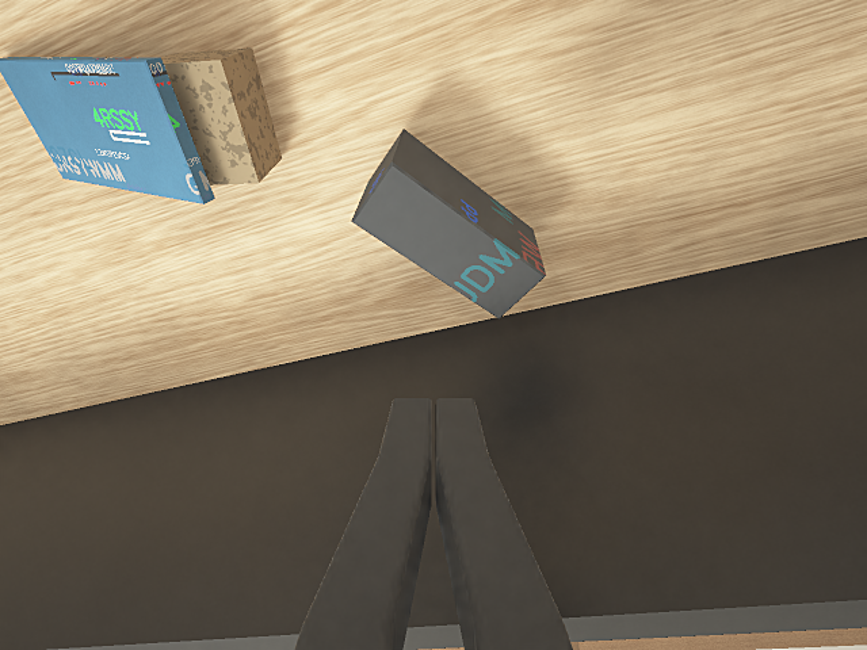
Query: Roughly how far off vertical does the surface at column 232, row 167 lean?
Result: 90 degrees
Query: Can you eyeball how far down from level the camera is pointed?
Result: 51 degrees
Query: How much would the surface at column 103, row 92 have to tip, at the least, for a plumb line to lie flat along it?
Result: 67 degrees
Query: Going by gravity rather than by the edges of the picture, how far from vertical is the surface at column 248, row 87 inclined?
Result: 0 degrees
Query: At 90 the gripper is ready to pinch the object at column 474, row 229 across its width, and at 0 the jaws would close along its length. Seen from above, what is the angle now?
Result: 37 degrees
